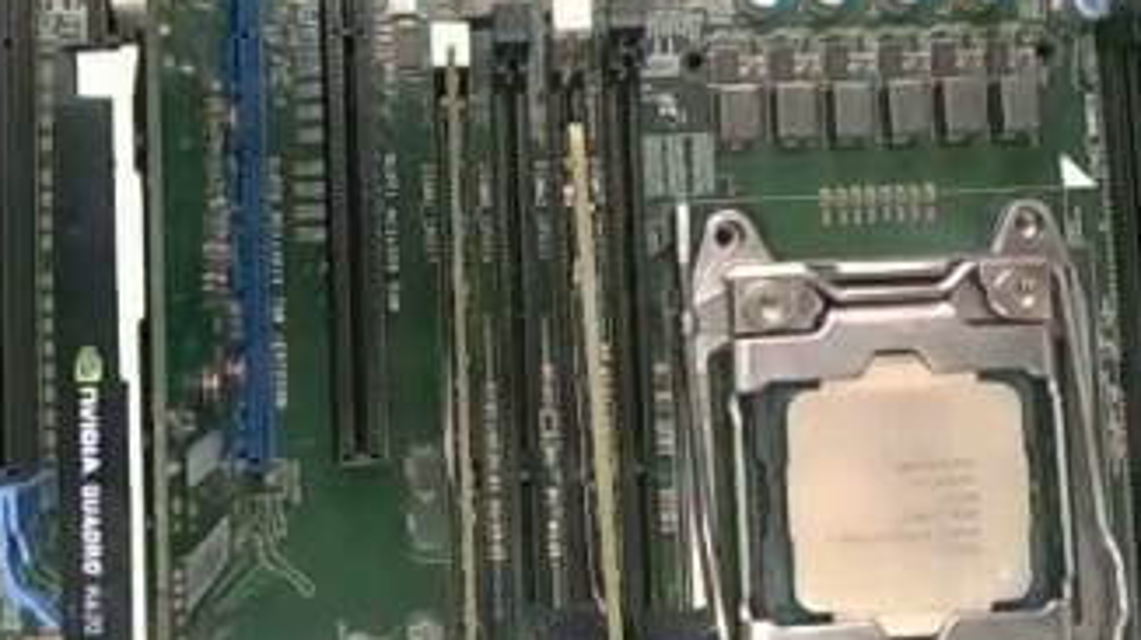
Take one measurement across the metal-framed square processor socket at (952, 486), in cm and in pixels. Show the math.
True size ≈ 7.5 cm
Edge pixels: (687, 496), (1099, 482)
Size in the image = √((1099 - 687)² + (496 - 482)²) = 412 px
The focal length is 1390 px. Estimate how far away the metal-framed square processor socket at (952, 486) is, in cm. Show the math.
Distance from the camera = focal length × true size / size in the image = 1390 × 7.5 / 412 = 25.3 cm
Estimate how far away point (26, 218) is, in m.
0.243
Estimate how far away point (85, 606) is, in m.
0.175
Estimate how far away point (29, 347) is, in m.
0.240
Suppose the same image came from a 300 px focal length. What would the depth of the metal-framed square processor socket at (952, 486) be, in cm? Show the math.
Distance from the camera = focal length × true size / size in the image = 300 × 7.5 / 412 = 5.5 cm
